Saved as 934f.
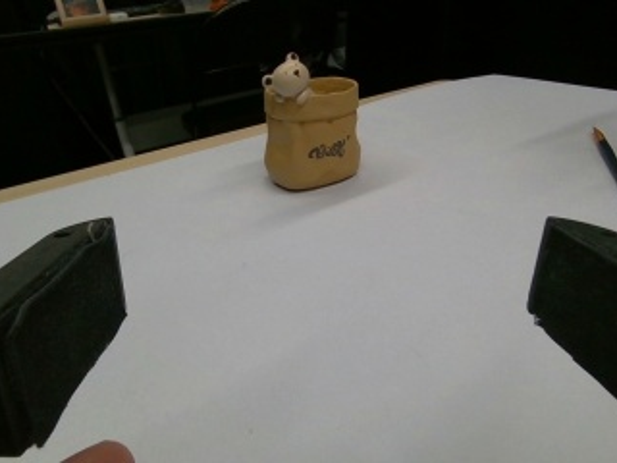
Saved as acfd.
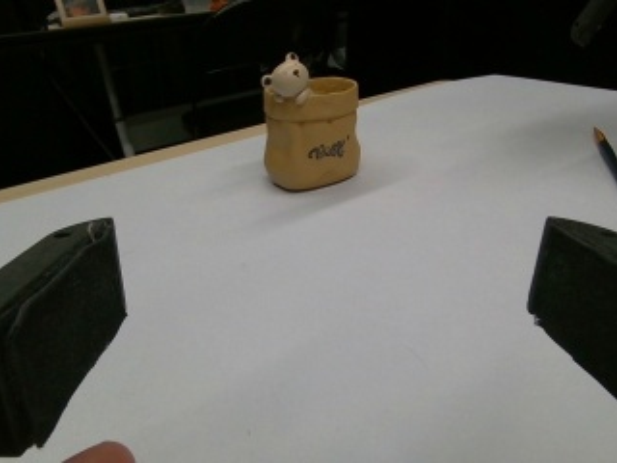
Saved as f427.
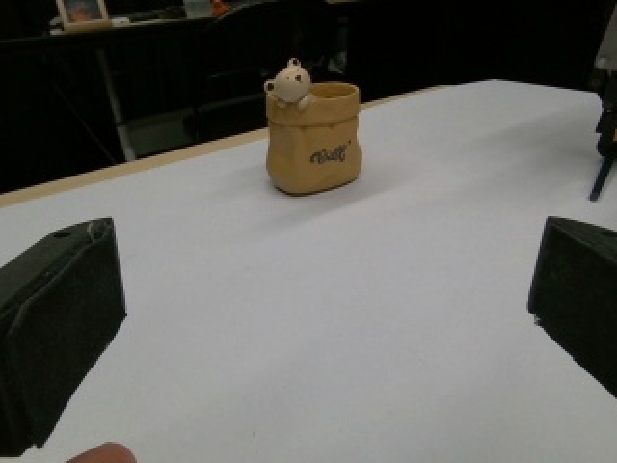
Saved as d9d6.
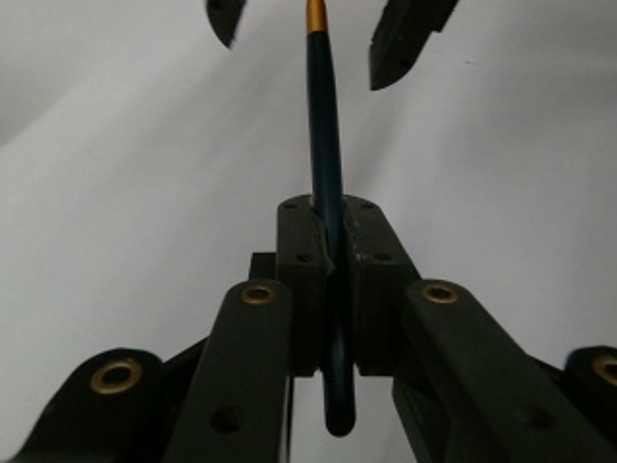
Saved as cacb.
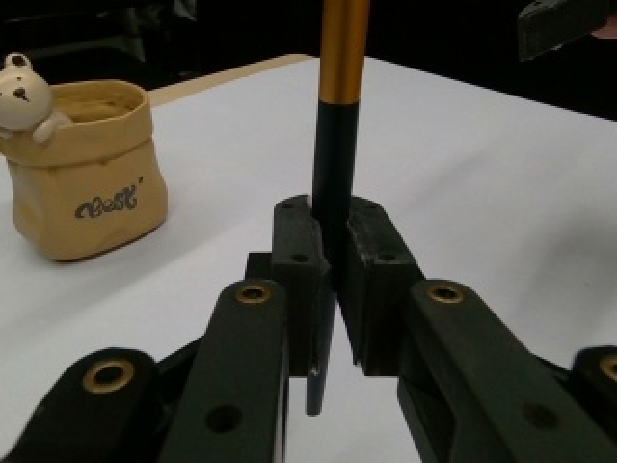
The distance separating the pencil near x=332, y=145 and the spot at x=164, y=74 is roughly 124 cm.
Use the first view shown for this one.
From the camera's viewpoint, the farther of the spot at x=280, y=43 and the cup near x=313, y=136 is the spot at x=280, y=43.
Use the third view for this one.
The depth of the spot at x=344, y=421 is 17 cm.
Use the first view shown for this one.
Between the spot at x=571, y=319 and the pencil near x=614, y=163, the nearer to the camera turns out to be the spot at x=571, y=319.
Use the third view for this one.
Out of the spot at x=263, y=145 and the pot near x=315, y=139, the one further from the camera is the spot at x=263, y=145.
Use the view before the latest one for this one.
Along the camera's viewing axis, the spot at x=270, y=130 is 19 cm out.
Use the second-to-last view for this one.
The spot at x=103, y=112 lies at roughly 20 cm from the camera.
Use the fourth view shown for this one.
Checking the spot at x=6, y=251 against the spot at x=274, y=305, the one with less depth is the spot at x=274, y=305.
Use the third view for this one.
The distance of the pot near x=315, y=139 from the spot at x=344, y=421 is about 22 cm.
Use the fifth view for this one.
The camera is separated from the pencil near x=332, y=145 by 9 cm.
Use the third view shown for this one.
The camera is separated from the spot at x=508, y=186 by 35 cm.
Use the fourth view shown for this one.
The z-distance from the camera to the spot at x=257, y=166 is 18 cm.
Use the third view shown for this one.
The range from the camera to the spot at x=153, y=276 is 27 cm.
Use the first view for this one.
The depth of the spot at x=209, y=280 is 26 cm.
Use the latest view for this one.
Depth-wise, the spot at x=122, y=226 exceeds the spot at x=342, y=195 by 14 cm.
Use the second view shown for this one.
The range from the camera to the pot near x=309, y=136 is 33 cm.
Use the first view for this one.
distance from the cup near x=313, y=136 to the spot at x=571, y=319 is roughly 27 cm
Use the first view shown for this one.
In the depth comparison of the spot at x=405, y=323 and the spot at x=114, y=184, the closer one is the spot at x=405, y=323.
